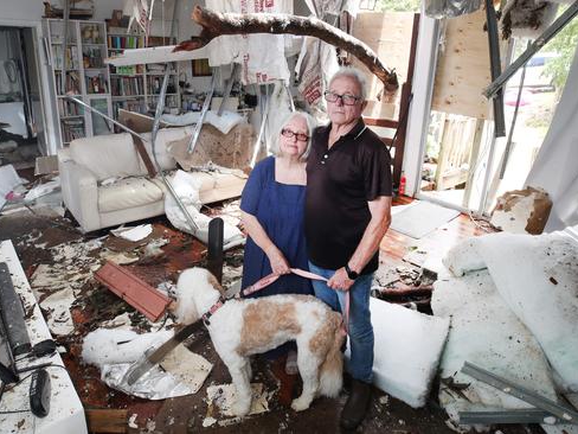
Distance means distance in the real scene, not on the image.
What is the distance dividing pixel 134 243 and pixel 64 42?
3.68 meters

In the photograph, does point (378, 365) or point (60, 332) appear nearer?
point (378, 365)

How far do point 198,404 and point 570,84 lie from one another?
3574 mm

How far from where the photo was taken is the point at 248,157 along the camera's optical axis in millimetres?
4991

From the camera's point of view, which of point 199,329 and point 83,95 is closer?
point 199,329

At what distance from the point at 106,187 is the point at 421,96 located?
3526 mm

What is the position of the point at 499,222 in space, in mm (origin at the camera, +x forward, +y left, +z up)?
(3675, -1865, -47)

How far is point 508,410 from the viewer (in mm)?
1876

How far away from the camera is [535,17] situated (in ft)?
10.0

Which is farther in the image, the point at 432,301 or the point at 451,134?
the point at 451,134

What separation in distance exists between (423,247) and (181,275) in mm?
2653

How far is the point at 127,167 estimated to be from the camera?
4.32 m

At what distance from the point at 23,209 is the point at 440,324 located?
4.35 meters

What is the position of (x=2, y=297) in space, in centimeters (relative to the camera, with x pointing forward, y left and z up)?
(206, 145, -40)

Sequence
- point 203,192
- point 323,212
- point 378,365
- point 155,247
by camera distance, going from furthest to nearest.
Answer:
point 203,192 → point 155,247 → point 378,365 → point 323,212

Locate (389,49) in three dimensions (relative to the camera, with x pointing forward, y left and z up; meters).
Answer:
(4.92, -1.19, 2.00)

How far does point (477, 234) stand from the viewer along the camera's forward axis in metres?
4.18

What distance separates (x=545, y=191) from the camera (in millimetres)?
3552

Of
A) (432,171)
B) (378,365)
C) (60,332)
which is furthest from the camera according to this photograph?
(432,171)

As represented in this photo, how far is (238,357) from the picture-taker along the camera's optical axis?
5.89 feet

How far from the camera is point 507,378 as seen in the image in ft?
6.51

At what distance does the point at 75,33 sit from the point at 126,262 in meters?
4.10

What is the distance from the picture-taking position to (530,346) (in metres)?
2.03
